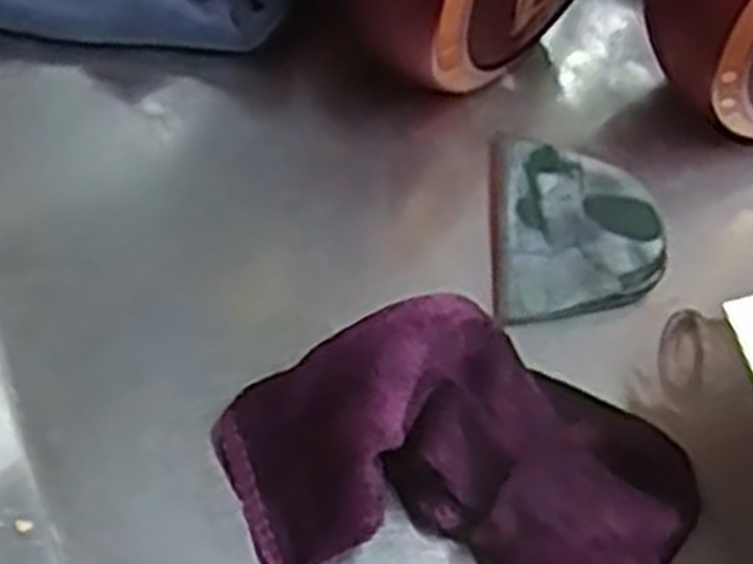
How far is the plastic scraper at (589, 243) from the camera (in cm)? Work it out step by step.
Edges: (534, 140), (534, 325)
Actual span ≈ 6.5 cm
Apparent span = 325 − 140 = 185 px
Focal length ≈ 1160 px
Distance = focal length × actual span / apparent span = 1160 × 6.5 / 185 = 40.8 cm
